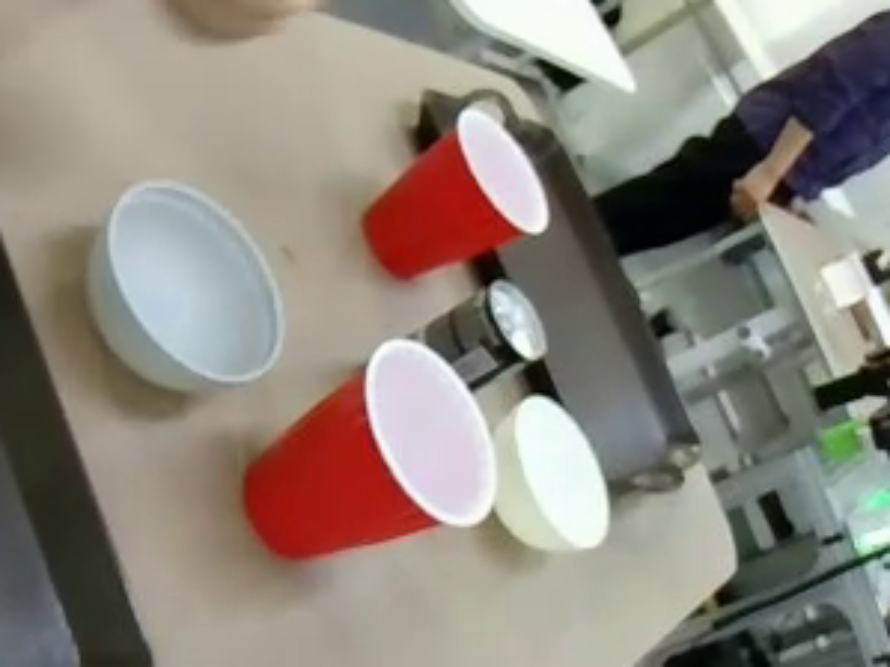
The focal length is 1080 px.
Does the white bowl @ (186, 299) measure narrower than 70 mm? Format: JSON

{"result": false}

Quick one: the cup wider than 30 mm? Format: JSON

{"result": true}

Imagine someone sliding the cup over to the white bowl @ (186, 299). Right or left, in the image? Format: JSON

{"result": "left"}

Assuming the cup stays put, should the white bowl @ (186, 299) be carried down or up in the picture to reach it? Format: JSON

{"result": "down"}

